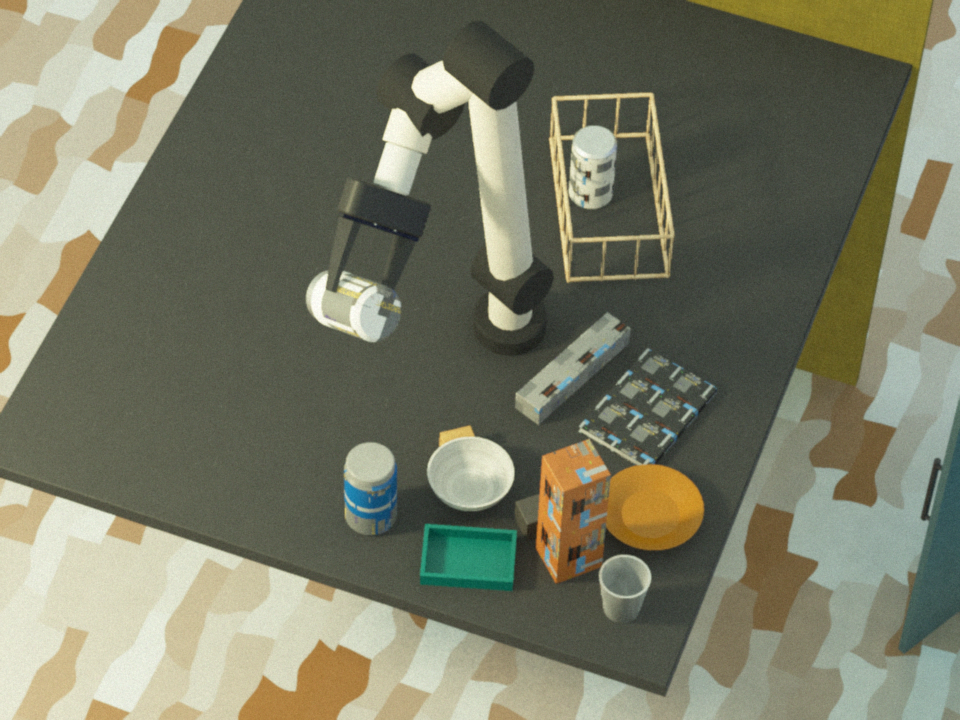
<question>How far from the camera would you say the point at (595, 337) is? Tell me briefly.</question>
<answer>The depth is 4.54 metres.</answer>
<question>Depth to the point at (611, 505), please. Tell me briefly.</question>
<answer>Looks like 4.39 metres.</answer>
<question>Which one's further back, the can at (592, 167) or the point at (888, 366)? Tell me briefly.</question>
<answer>I think the point at (888, 366).</answer>
<question>How much distance separates the camera from the jar at (355, 306)? Tell me briefly.</question>
<answer>The jar at (355, 306) sits about 4.15 metres away.</answer>
<question>Estimate depth: the cup at (623, 587). Tell me briefly.</question>
<answer>The camera is 4.30 metres from the cup at (623, 587).</answer>
